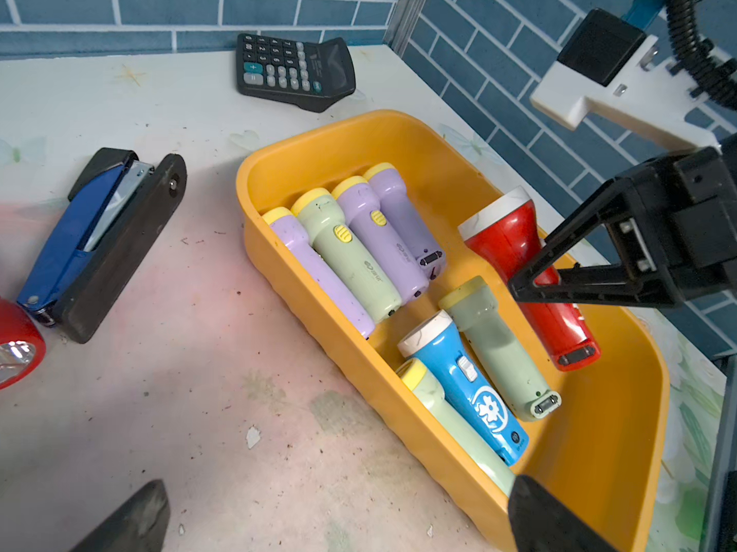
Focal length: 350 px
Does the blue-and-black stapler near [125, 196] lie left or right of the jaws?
Left.
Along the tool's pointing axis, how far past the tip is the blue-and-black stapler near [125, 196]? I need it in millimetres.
199mm.
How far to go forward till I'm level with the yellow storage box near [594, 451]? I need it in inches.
5.2in.
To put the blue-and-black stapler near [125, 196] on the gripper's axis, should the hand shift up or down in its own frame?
Up.
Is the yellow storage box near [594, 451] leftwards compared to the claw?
No.
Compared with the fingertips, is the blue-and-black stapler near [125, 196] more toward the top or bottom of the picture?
Top.
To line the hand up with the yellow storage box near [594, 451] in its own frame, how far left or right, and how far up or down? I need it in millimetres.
Right: 209mm, down: 152mm.
